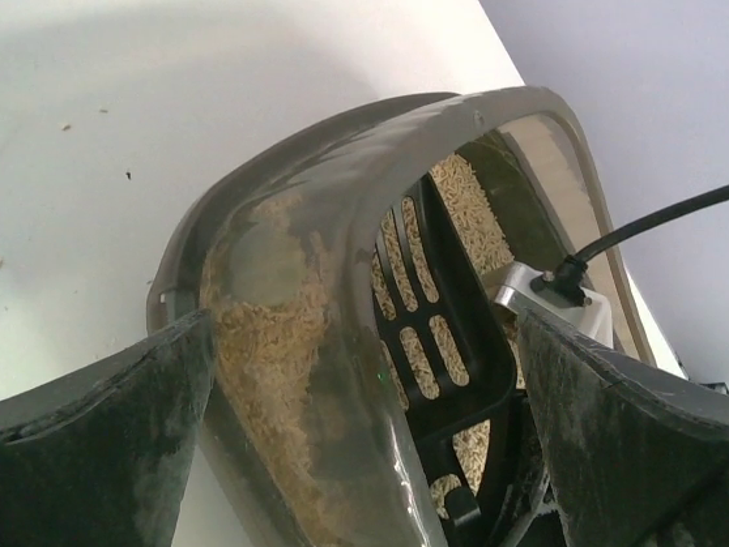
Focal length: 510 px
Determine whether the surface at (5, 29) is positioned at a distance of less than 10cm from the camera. No.
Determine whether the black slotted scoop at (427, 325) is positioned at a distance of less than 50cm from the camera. Yes.
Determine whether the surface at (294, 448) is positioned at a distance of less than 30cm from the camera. Yes.
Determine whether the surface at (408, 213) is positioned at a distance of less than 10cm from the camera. No.
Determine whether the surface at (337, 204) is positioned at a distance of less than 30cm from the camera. Yes.
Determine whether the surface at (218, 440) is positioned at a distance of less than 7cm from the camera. No.
